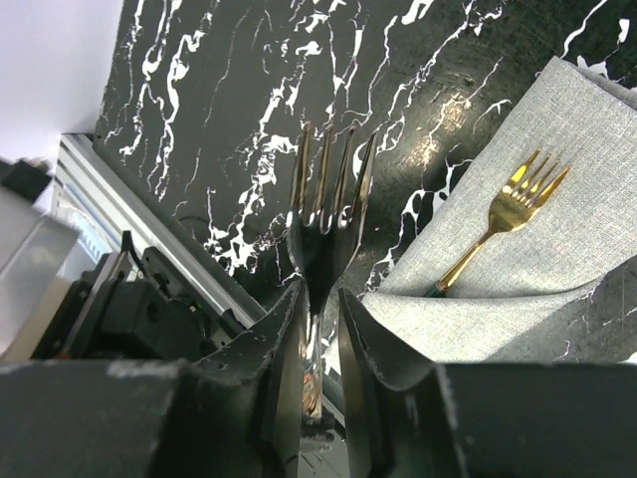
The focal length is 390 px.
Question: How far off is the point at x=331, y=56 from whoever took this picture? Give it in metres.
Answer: 0.289 metres

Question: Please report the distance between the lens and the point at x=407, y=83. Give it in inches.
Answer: 10.4 inches

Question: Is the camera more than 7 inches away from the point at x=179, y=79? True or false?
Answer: True

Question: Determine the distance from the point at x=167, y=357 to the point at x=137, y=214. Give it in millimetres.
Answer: 366 millimetres

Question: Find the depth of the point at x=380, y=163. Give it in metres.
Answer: 0.289 metres

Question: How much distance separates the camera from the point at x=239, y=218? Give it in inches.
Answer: 14.9 inches

